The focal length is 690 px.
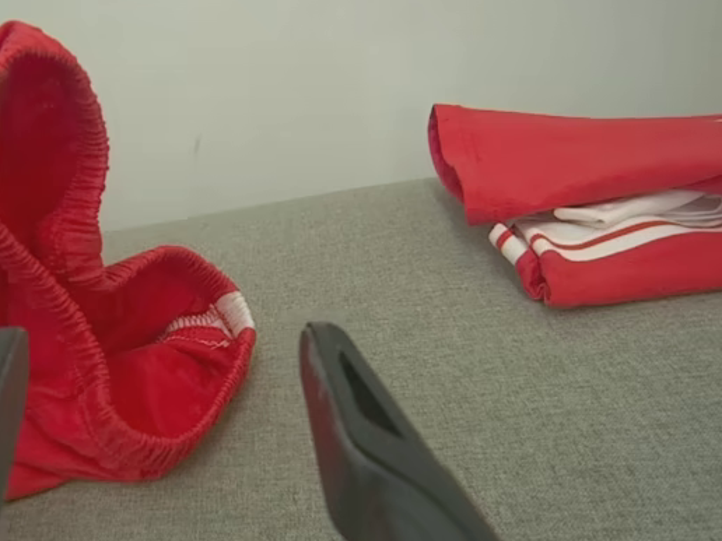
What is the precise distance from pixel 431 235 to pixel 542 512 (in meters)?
0.173

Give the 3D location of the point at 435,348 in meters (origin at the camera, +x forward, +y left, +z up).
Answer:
(0.280, -0.027, -0.030)

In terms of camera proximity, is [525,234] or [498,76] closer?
[525,234]

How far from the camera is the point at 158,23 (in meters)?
0.517

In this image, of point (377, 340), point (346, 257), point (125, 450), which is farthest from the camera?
point (346, 257)

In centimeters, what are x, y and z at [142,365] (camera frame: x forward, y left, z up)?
(25.4, 8.3, -3.7)

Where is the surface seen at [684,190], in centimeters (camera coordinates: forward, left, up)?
(32.5, -13.1, 3.3)

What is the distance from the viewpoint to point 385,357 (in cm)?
27.7

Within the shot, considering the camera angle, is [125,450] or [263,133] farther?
[263,133]

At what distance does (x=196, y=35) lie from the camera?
52.6cm

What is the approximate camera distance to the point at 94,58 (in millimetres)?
521

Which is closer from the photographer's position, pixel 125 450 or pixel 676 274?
pixel 125 450

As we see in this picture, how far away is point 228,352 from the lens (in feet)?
0.859

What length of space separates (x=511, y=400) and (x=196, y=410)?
4.30 inches

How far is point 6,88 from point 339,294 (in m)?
0.174

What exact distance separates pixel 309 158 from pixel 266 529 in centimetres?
41.2

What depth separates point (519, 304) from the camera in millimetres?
302

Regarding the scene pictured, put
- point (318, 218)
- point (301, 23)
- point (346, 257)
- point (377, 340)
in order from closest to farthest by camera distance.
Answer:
point (377, 340) → point (346, 257) → point (318, 218) → point (301, 23)

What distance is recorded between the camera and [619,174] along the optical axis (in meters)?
0.323

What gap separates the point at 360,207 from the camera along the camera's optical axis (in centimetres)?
41.2

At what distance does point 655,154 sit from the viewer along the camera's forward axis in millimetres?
332

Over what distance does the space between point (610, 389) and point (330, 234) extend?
169 mm

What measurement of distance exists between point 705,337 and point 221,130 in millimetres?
396
